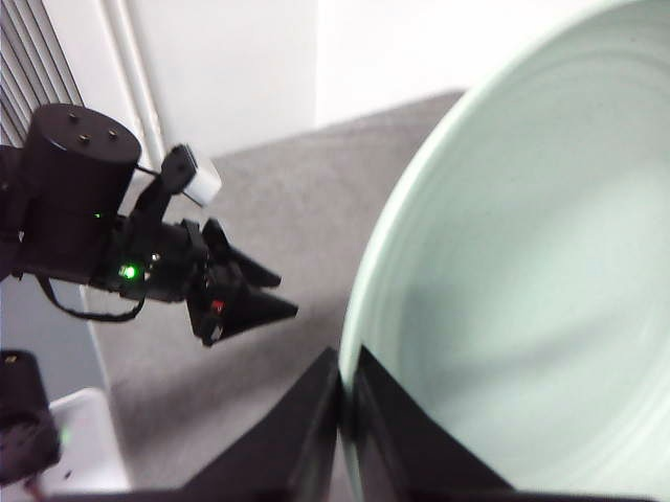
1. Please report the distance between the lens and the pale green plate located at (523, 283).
15.1 centimetres.
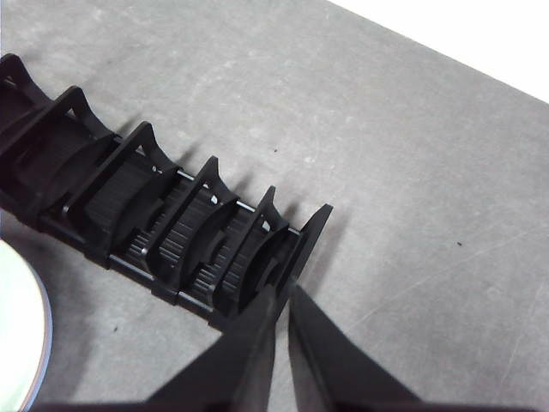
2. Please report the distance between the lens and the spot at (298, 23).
55.1 centimetres.
